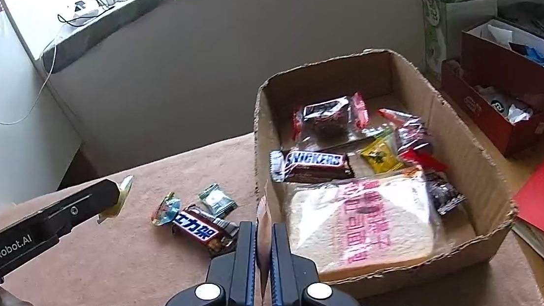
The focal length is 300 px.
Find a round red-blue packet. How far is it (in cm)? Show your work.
Location: (165, 213)
Opposite edges: (156, 226), (177, 197)
Size in the image = √((177 - 156)² + (226 - 197)²) = 36 px
Physical size ≈ 3.8 cm
Distance from the camera = focal length × physical size / size in the image = 300 × 3.8 / 36 = 31.7 cm
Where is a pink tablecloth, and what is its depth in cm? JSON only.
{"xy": [138, 262], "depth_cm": 28.8}
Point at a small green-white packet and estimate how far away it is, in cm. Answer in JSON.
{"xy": [217, 199], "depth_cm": 31.6}
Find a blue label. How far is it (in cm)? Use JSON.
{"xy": [202, 228], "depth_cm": 27.6}
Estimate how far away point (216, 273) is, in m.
0.09
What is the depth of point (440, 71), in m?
0.72
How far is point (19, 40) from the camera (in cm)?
64.6
